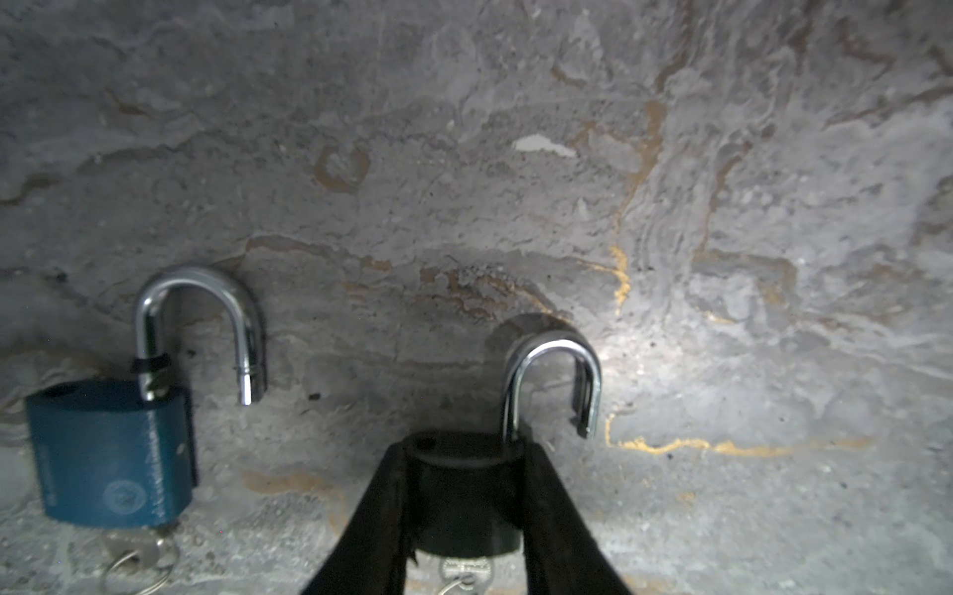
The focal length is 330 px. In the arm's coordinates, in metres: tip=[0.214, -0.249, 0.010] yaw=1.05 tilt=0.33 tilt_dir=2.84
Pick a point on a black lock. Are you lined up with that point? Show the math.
Black lock: at (464, 495)
Spot straight below the gripper: (465, 470)
Offset right in the picture ≈ 0.000 m
Offset up in the picture ≈ 0.006 m (measured in the arm's xy plane; from this camera angle, the point appears below the landing spot)
Picture right, in the arm's axes = (cos(yaw), sin(yaw)) = (cos(1.05), sin(1.05)) = (0.498, 0.867)
Picture up, in the arm's axes = (-sin(yaw), cos(yaw)) = (-0.867, 0.498)
Move = offset right · picture right + offset up · picture up = 0.000 · (0.498, 0.867) + 0.006 · (-0.867, 0.498) = (-0.005, 0.003) m
Goal = tip + move = (0.214, -0.249) + (-0.005, 0.003) = (0.209, -0.246) m
Distance to move = √((-0.005)² + 0.003²) = 0.006 m
Lined up (within 0.02 m)? 0.006 < 0.02, so yes
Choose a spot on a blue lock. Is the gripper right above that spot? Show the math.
Blue lock: at (110, 452)
Spot straight below the gripper: (465, 470)
Offset right in the picture ≈ -0.096 m
Offset up in the picture ≈ 0.007 m
Picture right, in the arm's axes = (cos(yaw), sin(yaw)) = (cos(1.05), sin(1.05)) = (0.498, 0.867)
Picture up, in the arm's axes = (-sin(yaw), cos(yaw)) = (-0.867, 0.498)
Move = offset right · picture right + offset up · picture up = -0.096 · (0.498, 0.867) + 0.007 · (-0.867, 0.498) = (-0.054, -0.080) m
Goal = tip + move = (0.214, -0.249) + (-0.054, -0.080) = (0.160, -0.329) m
Distance to move = √((-0.054)² + (-0.080)²) = 0.097 m
Lined up (within 0.02 m)? 0.097 ≥ 0.02, so no
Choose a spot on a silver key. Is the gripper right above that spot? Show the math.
Silver key: at (467, 569)
Spot straight below the gripper: (465, 470)
Offset right in the picture ≈ -0.001 m
Offset up in the picture ≈ -0.037 m
Picture right, in the arm's axes = (cos(yaw), sin(yaw)) = (cos(1.05), sin(1.05)) = (0.498, 0.867)
Picture up, in the arm's axes = (-sin(yaw), cos(yaw)) = (-0.867, 0.498)
Move = offset right · picture right + offset up · picture up = -0.001 · (0.498, 0.867) + (-0.037) · (-0.867, 0.498) = (0.032, -0.019) m
Goal = tip + move = (0.214, -0.249) + (0.032, -0.019) = (0.246, -0.268) m
Distance to move = √(0.032² + (-0.019)²) = 0.037 m
Lined up (within 0.02 m)? 0.037 ≥ 0.02, so no
